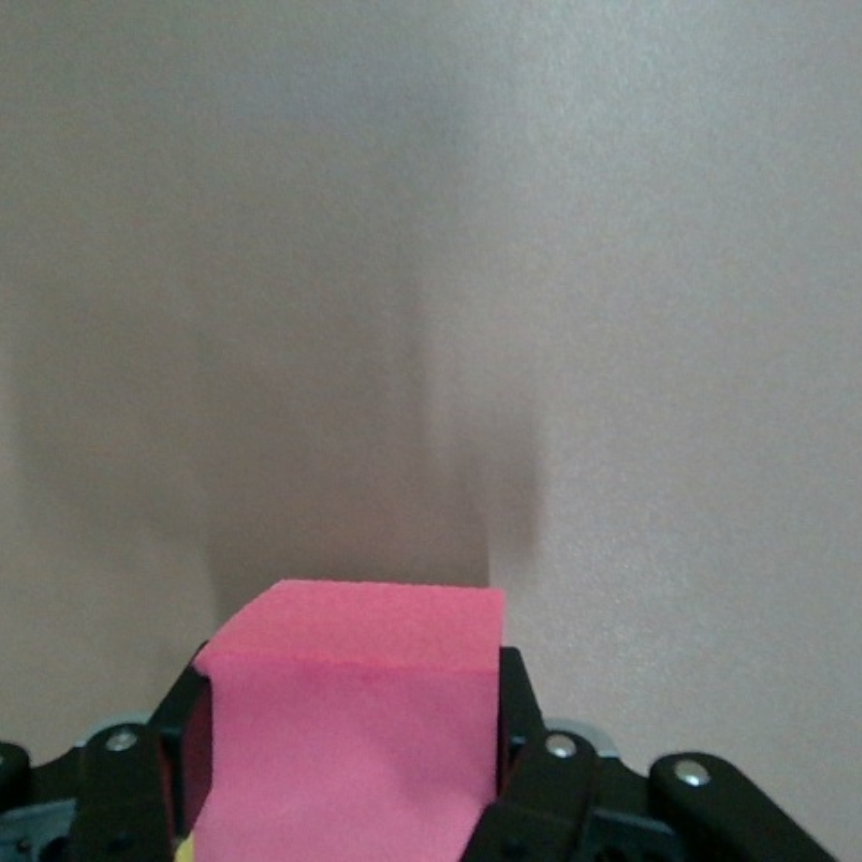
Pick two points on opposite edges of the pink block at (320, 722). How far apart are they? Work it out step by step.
Real span ≈ 5.5 cm
Edges: (213, 721), (495, 724)
Span in the image = √((495 - 213)² + (724 - 721)²) = 282 px
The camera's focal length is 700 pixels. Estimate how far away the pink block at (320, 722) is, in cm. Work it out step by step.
Depth = focal length · real span / span in the image = 700 · 5.5 / 282 = 13.7 cm
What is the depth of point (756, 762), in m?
0.19
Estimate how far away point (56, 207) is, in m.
0.20
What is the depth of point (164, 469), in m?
0.20
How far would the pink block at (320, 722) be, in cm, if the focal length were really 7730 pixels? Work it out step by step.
Depth = focal length · real span / span in the image = 7730 · 5.5 / 282 = 150.8 cm
